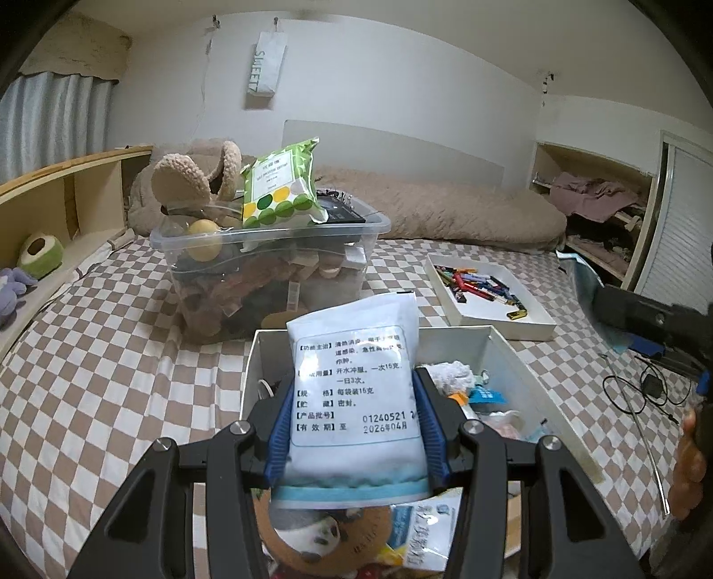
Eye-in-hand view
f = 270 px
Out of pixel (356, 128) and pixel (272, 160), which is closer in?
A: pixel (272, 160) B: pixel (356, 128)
A
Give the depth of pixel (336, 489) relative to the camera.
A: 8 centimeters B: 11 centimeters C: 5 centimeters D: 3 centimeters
A
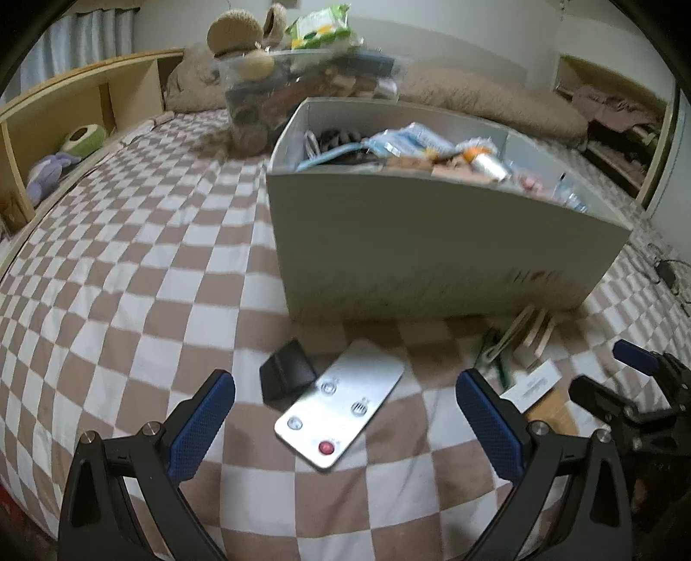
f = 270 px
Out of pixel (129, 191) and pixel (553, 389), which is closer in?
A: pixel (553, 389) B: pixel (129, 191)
A
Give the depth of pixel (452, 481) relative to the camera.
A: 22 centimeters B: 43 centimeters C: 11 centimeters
C
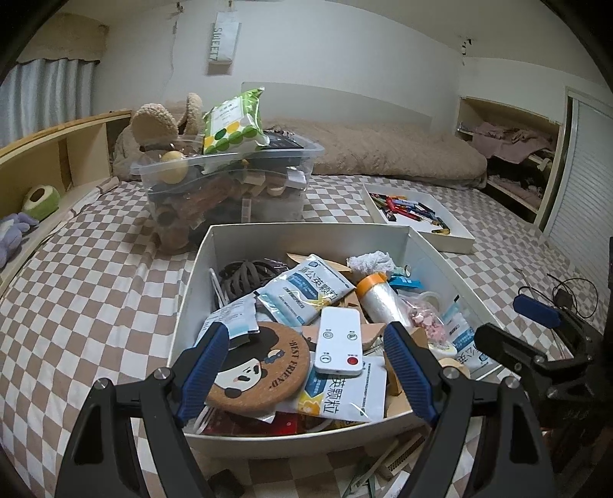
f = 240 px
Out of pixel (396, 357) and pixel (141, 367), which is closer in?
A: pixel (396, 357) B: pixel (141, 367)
A
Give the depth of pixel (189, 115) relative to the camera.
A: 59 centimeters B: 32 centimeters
B
